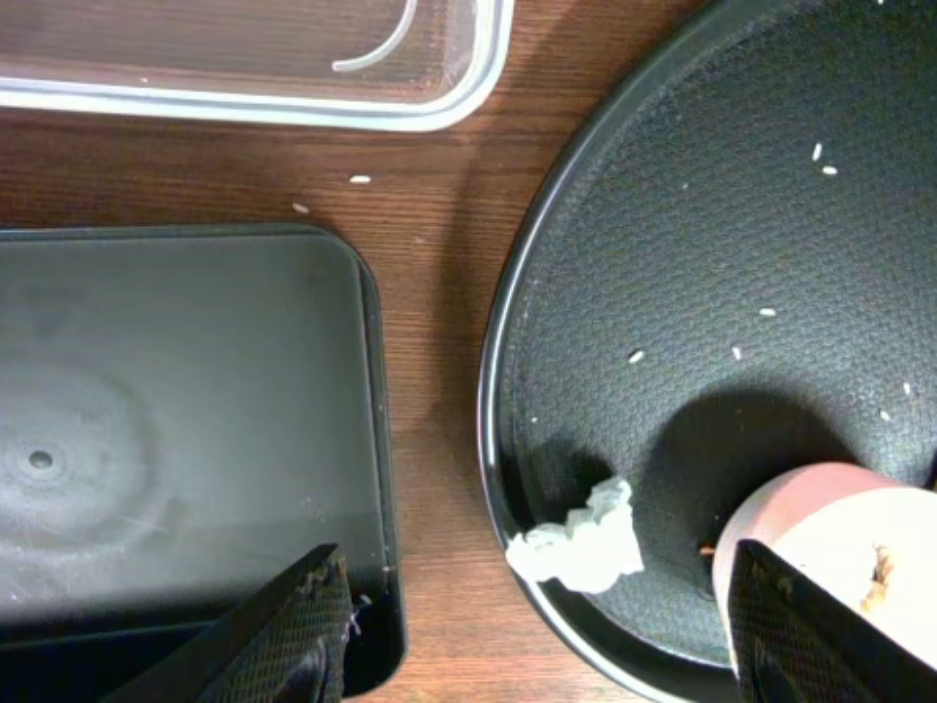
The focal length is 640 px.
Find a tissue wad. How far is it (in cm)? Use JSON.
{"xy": [578, 537], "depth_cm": 25.7}
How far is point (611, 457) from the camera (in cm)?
27.8
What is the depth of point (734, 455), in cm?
28.8
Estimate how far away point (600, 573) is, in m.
0.27
